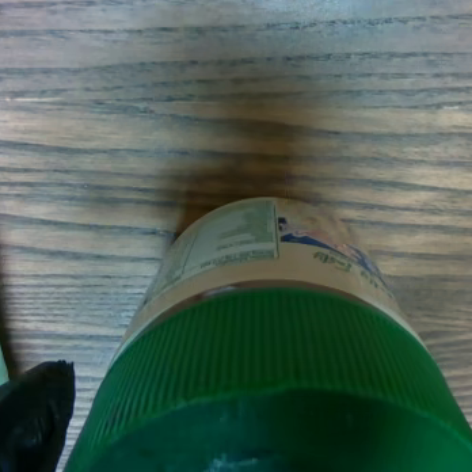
Query: Fingertips to the green-lidded jar, what's the distance?
Result: 45 millimetres
